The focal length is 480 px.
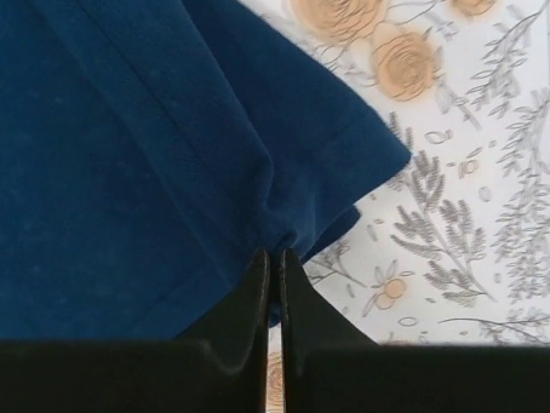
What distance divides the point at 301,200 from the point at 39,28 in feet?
0.375

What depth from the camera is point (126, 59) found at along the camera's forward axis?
16.9cm

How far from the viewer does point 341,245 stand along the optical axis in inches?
8.64

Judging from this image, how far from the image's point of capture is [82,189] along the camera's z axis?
191mm

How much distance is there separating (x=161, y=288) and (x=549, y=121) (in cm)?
19.0

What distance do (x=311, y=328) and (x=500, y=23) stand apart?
17.2 centimetres

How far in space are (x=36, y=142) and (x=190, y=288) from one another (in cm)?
8.6

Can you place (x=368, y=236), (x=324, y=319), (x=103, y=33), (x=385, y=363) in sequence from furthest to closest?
(x=368, y=236) > (x=103, y=33) > (x=324, y=319) > (x=385, y=363)

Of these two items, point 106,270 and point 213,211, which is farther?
point 106,270

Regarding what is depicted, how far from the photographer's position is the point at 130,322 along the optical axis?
21.1cm

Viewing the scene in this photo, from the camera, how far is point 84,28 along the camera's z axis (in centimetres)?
16.6

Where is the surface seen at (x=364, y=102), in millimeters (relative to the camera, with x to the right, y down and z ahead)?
(36, -42, 190)

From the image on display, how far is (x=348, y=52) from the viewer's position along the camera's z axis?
0.190m

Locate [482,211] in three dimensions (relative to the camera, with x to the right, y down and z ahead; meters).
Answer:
(0.099, 0.002, 0.225)

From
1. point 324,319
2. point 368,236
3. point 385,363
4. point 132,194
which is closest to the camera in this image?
point 385,363

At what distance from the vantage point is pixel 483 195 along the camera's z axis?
22.2 centimetres

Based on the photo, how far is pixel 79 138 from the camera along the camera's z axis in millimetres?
185

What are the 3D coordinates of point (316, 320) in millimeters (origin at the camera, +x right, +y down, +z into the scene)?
(8, 21, 90)

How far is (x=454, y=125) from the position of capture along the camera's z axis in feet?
0.681

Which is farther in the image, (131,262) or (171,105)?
(131,262)

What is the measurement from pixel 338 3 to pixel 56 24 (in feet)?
0.343
